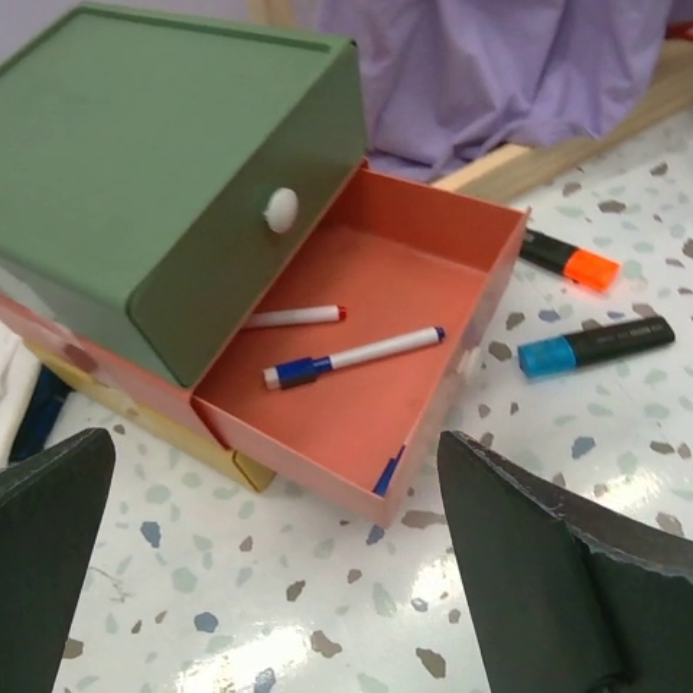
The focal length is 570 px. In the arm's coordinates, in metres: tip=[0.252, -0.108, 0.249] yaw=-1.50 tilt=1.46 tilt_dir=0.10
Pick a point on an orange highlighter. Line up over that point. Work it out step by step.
Orange highlighter: pixel (550, 253)
Where the gripper would land: (366, 613)
Error right in the picture ≈ 0.165 m
Error up in the picture ≈ 0.251 m
Picture right, in the arm's axes = (cos(yaw), sin(yaw)) = (cos(-1.50), sin(-1.50)) = (0.071, -0.997)
Picture up, in the arm's axes = (-sin(yaw), cos(yaw)) = (0.997, 0.071)
Move = error right × picture right + error up × picture up = 0.165 × (0.071, -0.997) + 0.251 × (0.997, 0.071) = (0.262, -0.147) m
Goal = tip + move = (0.252, -0.108) + (0.262, -0.147) = (0.514, -0.255) m
Distance to move = √(0.262² + (-0.147)²) = 0.300 m
Already lined up (within 0.02 m)? 0.300 ≥ 0.02, so no
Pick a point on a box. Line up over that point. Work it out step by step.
Box: pixel (98, 181)
Where the gripper would land: (366, 613)
Error right in the picture ≈ -0.090 m
Error up in the picture ≈ 0.146 m
Picture right, in the arm's axes = (cos(yaw), sin(yaw)) = (cos(-1.50), sin(-1.50)) = (0.071, -0.997)
Picture up, in the arm's axes = (-sin(yaw), cos(yaw)) = (0.997, 0.071)
Move = error right × picture right + error up × picture up = -0.090 × (0.071, -0.997) + 0.146 × (0.997, 0.071) = (0.139, 0.100) m
Goal = tip + move = (0.252, -0.108) + (0.139, 0.100) = (0.391, -0.008) m
Distance to move = √(0.139² + 0.100²) = 0.171 m
Already lined up (within 0.02 m)? 0.171 ≥ 0.02, so no
